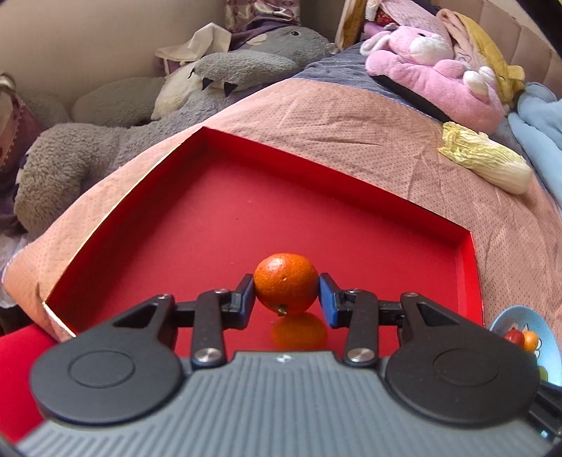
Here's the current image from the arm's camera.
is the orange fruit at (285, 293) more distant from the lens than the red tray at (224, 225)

No

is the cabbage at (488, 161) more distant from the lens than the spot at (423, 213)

Yes

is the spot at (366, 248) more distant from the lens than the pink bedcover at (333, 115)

No

